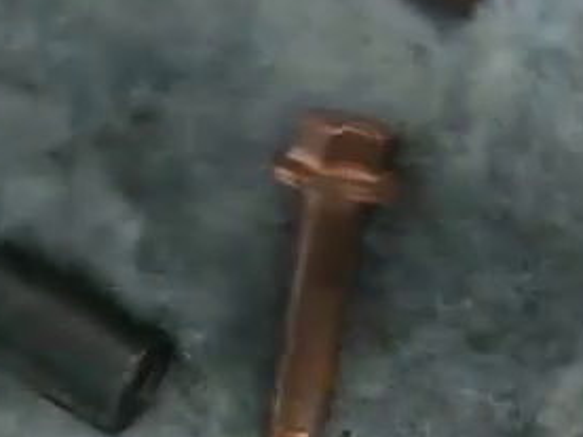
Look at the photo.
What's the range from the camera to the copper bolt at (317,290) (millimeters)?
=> Estimated at 140 millimeters.
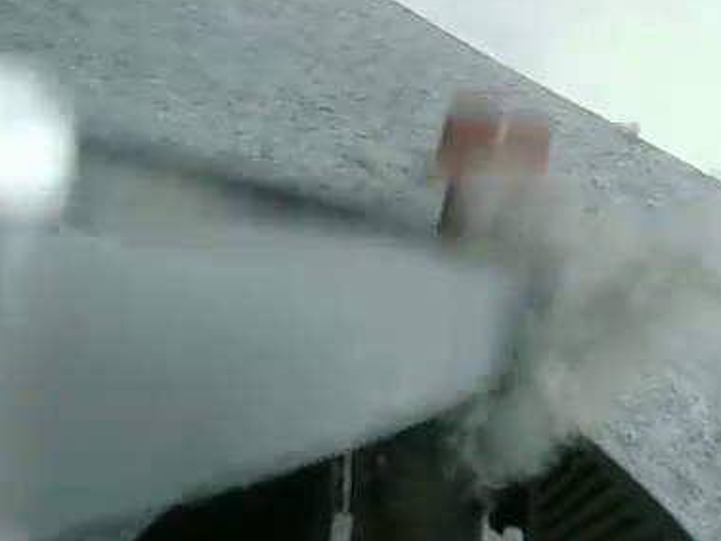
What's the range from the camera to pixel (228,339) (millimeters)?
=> Estimated at 77 millimeters.
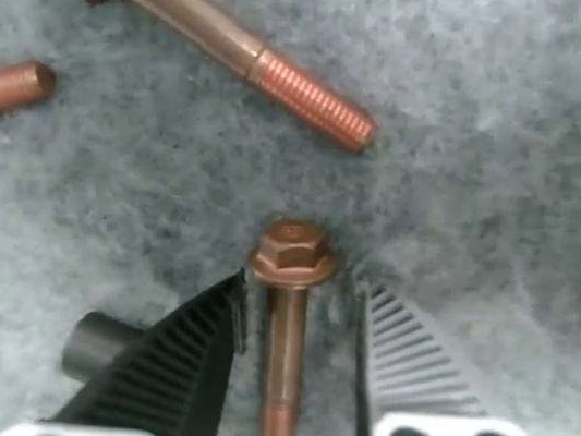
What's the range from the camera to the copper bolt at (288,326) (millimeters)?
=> Estimated at 117 millimeters.
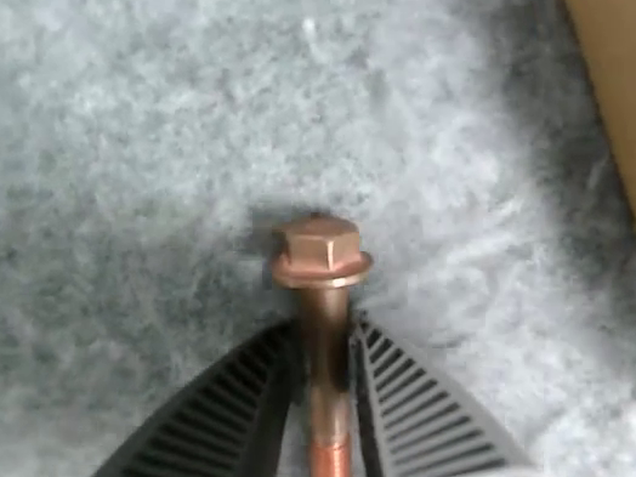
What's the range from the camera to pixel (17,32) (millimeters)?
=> Estimated at 109 millimeters.
